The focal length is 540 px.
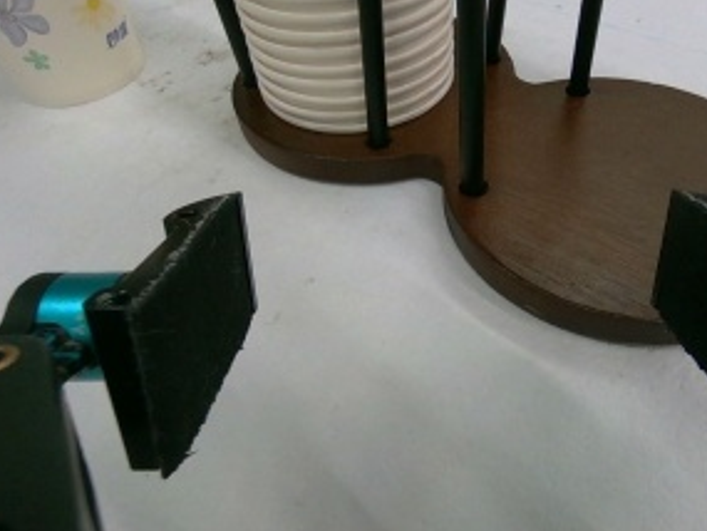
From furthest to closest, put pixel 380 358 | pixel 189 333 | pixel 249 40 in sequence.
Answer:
pixel 249 40 > pixel 380 358 > pixel 189 333

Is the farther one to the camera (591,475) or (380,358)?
(380,358)

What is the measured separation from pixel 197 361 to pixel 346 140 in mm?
112

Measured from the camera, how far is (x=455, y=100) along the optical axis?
0.606ft

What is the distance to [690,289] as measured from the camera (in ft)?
0.288

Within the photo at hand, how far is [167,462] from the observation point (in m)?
0.075

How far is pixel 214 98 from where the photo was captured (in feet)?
0.746

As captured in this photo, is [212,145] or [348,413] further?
[212,145]

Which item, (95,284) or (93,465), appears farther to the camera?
(93,465)

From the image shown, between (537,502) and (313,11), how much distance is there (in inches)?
5.37

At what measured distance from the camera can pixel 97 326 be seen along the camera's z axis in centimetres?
6.8

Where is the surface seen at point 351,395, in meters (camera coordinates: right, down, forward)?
(0.000, 0.031, 0.132)

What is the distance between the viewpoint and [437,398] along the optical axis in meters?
0.128

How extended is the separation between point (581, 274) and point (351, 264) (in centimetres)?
6.4

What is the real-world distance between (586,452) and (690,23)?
21.4 centimetres

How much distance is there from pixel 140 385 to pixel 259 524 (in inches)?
2.40

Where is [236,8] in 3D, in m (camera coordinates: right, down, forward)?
(-0.037, -0.082, 0.174)

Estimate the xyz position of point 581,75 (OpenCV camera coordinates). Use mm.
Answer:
(78, -65, 174)

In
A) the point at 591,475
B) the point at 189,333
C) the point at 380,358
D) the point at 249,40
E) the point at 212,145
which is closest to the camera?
the point at 189,333

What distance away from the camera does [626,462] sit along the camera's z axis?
0.112 m

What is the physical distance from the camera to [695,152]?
154 millimetres

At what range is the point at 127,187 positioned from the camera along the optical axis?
19.5 centimetres

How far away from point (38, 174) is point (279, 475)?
15.1 centimetres
